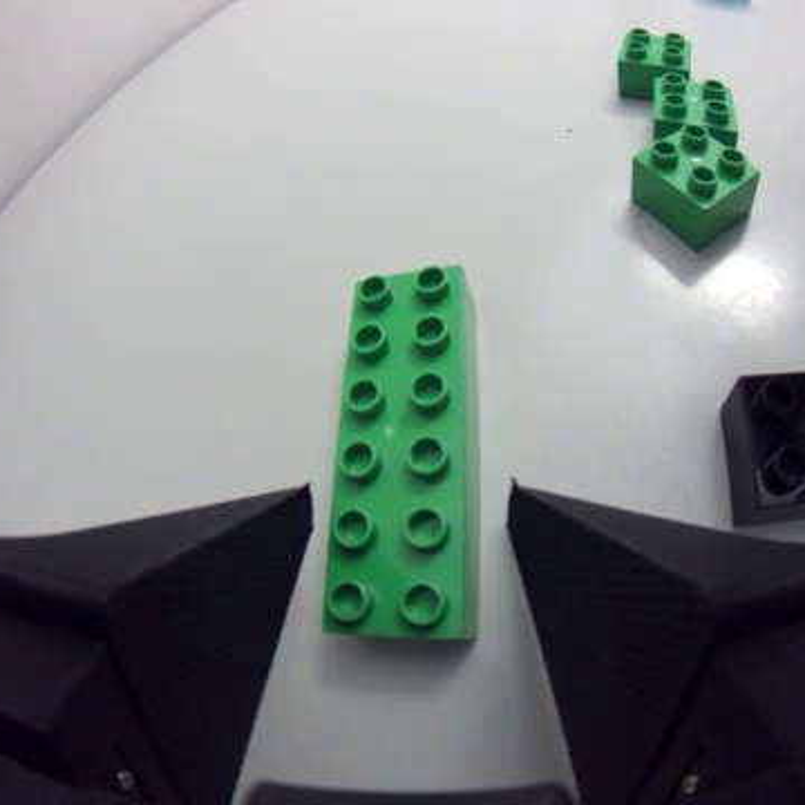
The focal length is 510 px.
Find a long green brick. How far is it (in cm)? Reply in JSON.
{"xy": [401, 448], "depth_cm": 11.3}
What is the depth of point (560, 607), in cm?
7.5
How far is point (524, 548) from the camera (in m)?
0.10
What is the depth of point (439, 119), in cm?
20.7
